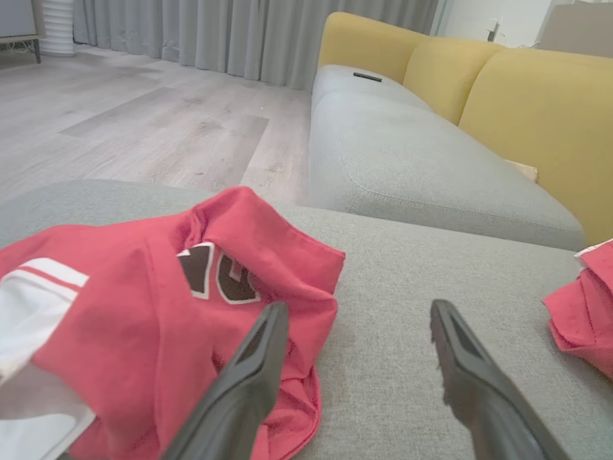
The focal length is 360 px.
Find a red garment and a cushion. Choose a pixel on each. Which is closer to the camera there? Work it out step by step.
Red garment: at (144, 340), depth ≈ 12.8 cm
Cushion: at (401, 168), depth ≈ 71.4 cm
Comparison: 12.8 < 71.4
Answer: red garment
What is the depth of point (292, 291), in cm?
19.4
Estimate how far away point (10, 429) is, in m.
0.162
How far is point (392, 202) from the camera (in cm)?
65.4
